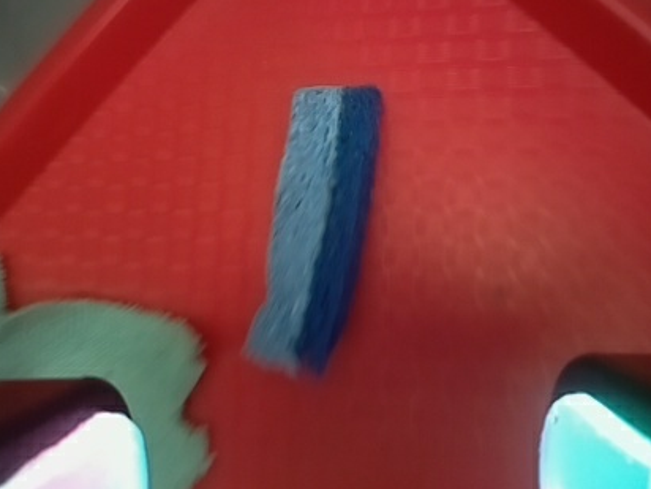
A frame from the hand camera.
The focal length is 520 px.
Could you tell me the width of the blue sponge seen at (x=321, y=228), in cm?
The width across the blue sponge seen at (x=321, y=228) works out to 3.0 cm.
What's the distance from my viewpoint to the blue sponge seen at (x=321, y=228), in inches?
From where the picture was taken, the blue sponge seen at (x=321, y=228) is about 6.3 in away.
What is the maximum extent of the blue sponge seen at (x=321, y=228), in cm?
The longest measurement of the blue sponge seen at (x=321, y=228) is around 8.9 cm.
